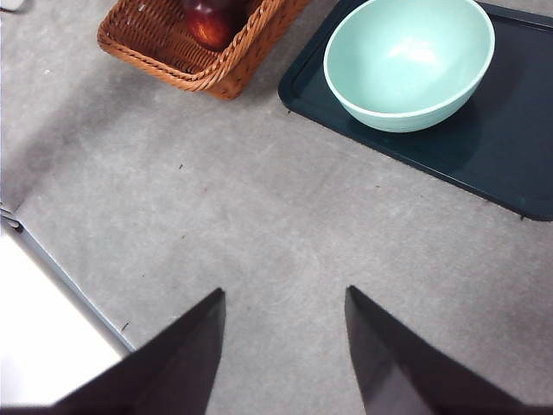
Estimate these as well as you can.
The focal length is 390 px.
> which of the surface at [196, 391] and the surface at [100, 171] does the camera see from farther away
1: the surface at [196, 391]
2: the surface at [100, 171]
2
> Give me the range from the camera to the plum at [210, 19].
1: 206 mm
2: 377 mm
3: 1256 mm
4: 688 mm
2
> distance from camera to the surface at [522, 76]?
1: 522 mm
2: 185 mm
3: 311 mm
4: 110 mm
3
